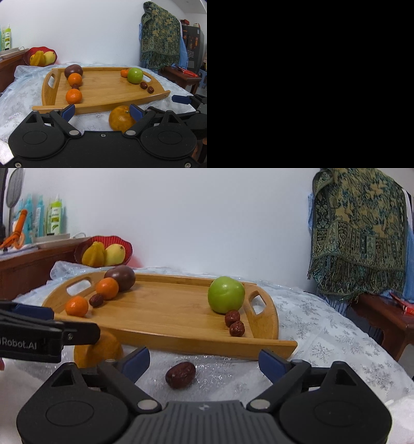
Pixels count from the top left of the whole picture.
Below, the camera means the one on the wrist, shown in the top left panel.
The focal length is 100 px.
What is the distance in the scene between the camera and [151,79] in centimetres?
33.7

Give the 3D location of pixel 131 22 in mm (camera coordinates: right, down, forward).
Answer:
(252, -521, 703)

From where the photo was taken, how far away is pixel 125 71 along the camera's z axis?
381 millimetres

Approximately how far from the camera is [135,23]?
2.355ft

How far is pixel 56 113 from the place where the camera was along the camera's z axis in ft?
0.292

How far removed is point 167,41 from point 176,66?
0.276m

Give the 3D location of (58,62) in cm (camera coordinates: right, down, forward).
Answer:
(-34.0, -14.3, 67.0)

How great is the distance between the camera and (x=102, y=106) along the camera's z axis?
7.59 inches

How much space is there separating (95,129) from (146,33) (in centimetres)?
87.9

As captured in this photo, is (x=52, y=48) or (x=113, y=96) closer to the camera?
(x=113, y=96)

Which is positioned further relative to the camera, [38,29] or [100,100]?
[38,29]

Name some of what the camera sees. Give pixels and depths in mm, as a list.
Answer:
- green apple [135, 75]: 321 mm
- patterned cloth [160, 38]: 721 mm
- wooden tray [103, 90]: 279 mm
- low wooden table [181, 76]: 558 mm
- dark purple fruit [74, 71]: 304 mm
- red bowl [27, 55]: 438 mm

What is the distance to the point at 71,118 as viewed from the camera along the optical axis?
0.579 ft

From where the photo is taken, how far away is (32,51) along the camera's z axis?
1.647ft

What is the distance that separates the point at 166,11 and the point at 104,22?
0.755 meters

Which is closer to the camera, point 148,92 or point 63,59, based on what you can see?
point 148,92

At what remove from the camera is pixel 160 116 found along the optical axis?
3.28 inches

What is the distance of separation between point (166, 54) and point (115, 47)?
52.5cm
